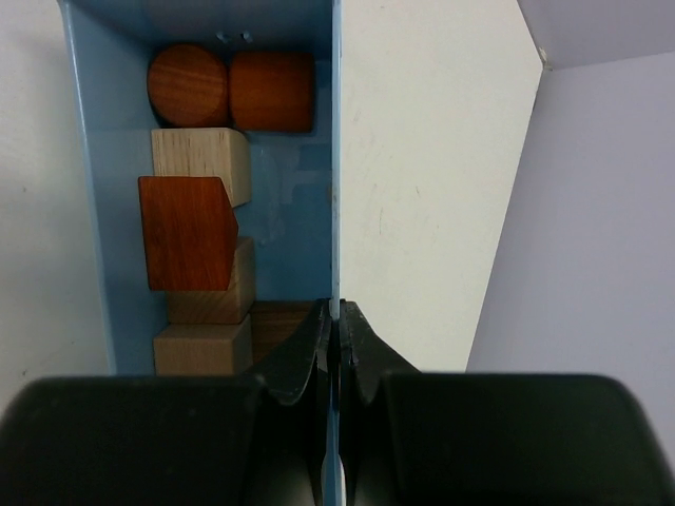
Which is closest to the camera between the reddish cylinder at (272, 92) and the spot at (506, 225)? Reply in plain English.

In the depth comparison of the reddish cylinder at (272, 92) and the spot at (506, 225), the closer one is the reddish cylinder at (272, 92).

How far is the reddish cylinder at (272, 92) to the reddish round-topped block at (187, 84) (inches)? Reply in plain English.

The actual distance between the reddish cylinder at (272, 92) and the reddish round-topped block at (187, 84) is close to 1.3 inches.

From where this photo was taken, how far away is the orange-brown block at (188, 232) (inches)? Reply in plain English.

The estimated depth of the orange-brown block at (188, 232) from the camera is 6.1 inches.

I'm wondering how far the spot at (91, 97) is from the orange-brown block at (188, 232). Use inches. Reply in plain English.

The orange-brown block at (188, 232) and the spot at (91, 97) are 2.1 inches apart.

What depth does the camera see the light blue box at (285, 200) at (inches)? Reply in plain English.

The light blue box at (285, 200) is at a depth of 7.4 inches.

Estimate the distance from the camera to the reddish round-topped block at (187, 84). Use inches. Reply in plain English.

The estimated depth of the reddish round-topped block at (187, 84) from the camera is 6.2 inches.

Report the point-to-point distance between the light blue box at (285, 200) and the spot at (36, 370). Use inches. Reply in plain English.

The estimated distance from the spot at (36, 370) to the light blue box at (285, 200) is 4.6 inches.

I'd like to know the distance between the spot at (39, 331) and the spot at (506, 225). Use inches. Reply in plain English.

The distance of the spot at (39, 331) from the spot at (506, 225) is about 19.2 inches.

